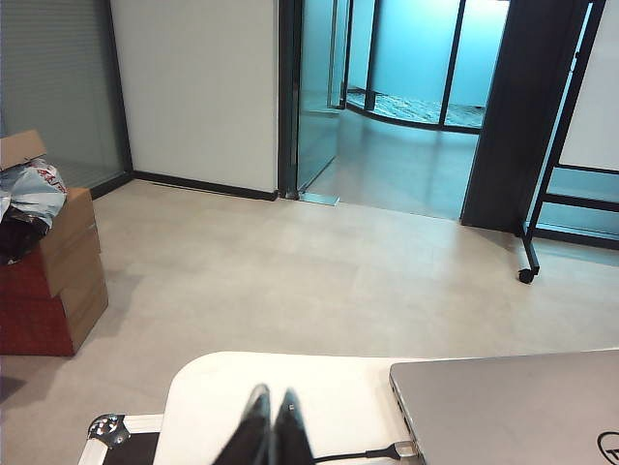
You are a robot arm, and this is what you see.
Judging from the image, how far is pixel (514, 229) from pixel (32, 450), in feet? Round it. Write numbers in words.
=> seven feet
How far back from the lens is pixel (32, 450), in feet? Round it. Write numbers in words.
=> four feet
Please report the distance between the lens and pixel (115, 310). Use feet. Round it. Write numbers in words.
=> five feet
Report the depth value at pixel (486, 242). Use feet. Round it. Write numbers in words.
=> seven feet
